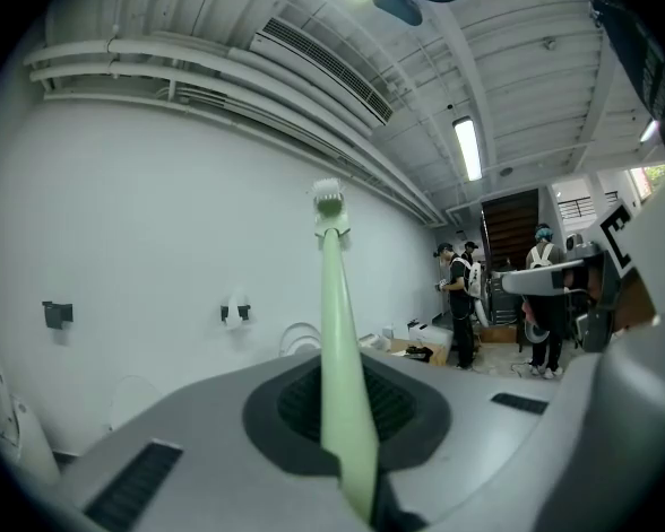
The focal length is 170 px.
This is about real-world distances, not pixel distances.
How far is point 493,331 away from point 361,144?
11.340ft

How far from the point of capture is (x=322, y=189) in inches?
9.00

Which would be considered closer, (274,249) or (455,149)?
(274,249)

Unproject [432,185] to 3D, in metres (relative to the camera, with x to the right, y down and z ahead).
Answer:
(1.748, -1.421, 2.567)

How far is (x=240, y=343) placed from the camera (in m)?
0.947

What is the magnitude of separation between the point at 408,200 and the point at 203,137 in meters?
2.600

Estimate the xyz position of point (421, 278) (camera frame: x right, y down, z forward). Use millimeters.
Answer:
(1659, 234, 2960)

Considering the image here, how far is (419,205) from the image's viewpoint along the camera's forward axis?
2.582 metres

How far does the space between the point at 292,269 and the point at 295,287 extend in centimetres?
13.9

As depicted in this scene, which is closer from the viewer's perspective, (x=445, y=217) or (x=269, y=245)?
(x=269, y=245)

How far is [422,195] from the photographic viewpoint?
2.290 meters

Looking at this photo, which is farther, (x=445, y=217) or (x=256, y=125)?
(x=445, y=217)

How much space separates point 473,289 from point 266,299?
6.701 feet

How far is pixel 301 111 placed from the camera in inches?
41.90

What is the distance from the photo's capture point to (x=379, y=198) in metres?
2.363

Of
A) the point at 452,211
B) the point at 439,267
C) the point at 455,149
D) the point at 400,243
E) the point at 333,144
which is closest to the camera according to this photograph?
the point at 333,144

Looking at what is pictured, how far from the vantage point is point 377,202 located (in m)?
2.282

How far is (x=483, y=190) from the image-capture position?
2.359 meters

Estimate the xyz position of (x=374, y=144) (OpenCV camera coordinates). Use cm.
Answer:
(49.3, -145.8, 174.1)

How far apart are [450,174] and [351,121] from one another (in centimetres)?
199.8

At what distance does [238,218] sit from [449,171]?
2.898 m

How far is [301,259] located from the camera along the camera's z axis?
1.337 meters

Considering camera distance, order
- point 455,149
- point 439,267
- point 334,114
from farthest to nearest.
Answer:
point 439,267 > point 455,149 > point 334,114
